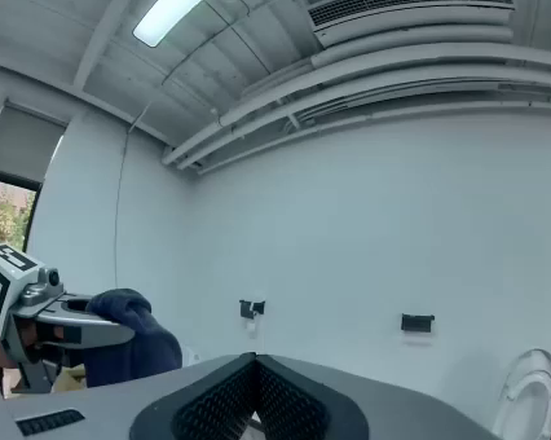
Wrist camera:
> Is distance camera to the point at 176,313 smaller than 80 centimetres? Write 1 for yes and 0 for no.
0
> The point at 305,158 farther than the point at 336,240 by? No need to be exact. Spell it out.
thirty-six centimetres
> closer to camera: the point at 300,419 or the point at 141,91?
the point at 300,419
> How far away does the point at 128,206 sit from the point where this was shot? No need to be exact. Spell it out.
one hundred fifty-eight centimetres
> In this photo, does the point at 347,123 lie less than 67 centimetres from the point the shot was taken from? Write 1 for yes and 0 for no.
0
